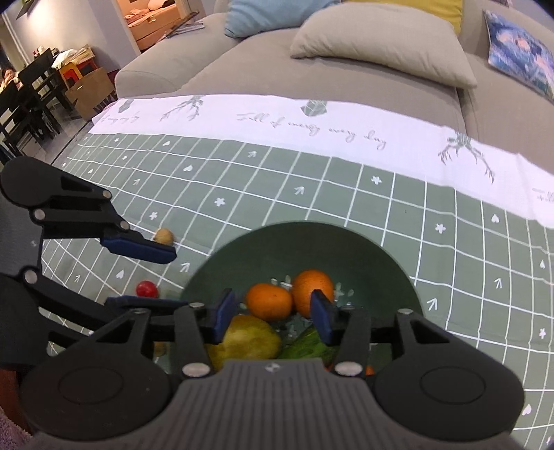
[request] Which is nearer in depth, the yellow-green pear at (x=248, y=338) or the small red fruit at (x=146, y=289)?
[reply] the yellow-green pear
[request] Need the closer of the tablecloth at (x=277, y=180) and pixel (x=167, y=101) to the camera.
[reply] the tablecloth at (x=277, y=180)
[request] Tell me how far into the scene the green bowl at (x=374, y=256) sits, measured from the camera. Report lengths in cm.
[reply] 20.0 centimeters
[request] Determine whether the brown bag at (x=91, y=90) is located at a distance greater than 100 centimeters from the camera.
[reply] yes
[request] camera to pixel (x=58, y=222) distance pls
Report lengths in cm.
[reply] 11.1 centimeters
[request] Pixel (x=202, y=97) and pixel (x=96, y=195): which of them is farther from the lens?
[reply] pixel (x=202, y=97)
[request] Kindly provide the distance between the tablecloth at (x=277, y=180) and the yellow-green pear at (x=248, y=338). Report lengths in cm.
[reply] 22.1 centimeters
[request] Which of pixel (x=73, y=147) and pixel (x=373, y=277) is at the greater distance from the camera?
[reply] pixel (x=73, y=147)
